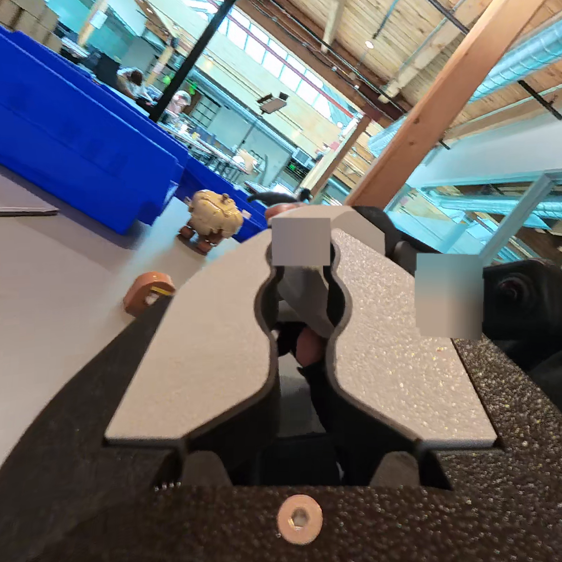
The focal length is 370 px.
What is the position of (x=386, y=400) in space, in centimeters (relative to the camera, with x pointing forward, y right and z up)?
(6.8, 2.0, -2.2)

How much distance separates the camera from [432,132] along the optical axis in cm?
176.8

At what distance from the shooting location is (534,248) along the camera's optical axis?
4.489 m

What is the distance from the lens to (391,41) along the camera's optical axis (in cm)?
470.6

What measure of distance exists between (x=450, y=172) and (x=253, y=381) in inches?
212.81

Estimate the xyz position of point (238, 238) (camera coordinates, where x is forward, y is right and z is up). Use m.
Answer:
(0.986, -0.107, 0.116)

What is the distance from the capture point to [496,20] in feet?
5.396

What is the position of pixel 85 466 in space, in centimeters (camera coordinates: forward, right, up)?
(6.2, -3.0, -2.9)

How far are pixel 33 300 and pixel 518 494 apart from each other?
0.255m

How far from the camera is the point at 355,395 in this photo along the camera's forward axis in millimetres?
69

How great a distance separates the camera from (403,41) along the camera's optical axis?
4.543 metres

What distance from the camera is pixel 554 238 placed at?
14.159ft

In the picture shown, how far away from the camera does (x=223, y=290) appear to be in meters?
0.098

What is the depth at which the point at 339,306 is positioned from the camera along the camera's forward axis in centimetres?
9.7
